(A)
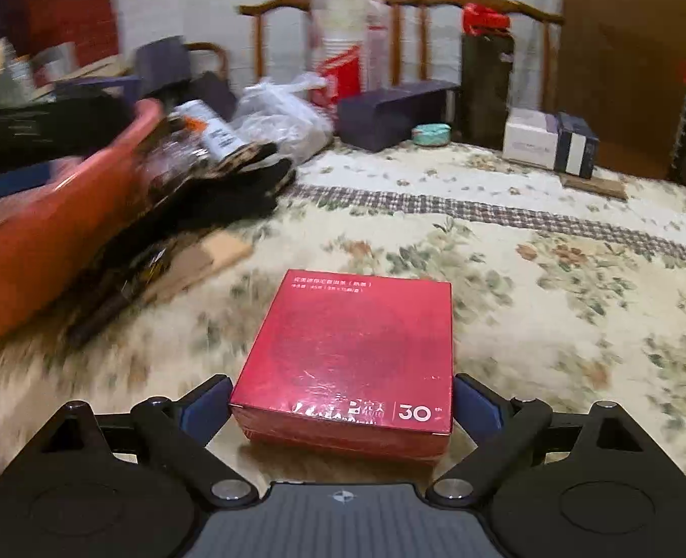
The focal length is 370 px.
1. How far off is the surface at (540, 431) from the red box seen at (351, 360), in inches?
~2.8 inches
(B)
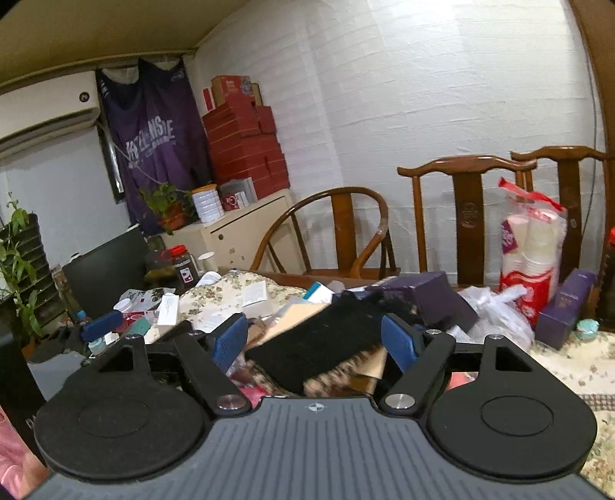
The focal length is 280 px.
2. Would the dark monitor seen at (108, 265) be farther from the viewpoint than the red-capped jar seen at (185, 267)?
yes
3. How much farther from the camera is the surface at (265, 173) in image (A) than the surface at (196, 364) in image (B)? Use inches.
10.0 inches
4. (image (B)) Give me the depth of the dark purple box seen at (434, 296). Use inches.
~13.6 inches
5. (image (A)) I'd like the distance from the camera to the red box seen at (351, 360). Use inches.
~5.1 inches
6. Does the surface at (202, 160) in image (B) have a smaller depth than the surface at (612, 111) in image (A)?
no
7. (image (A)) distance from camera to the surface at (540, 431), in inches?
~2.8 inches
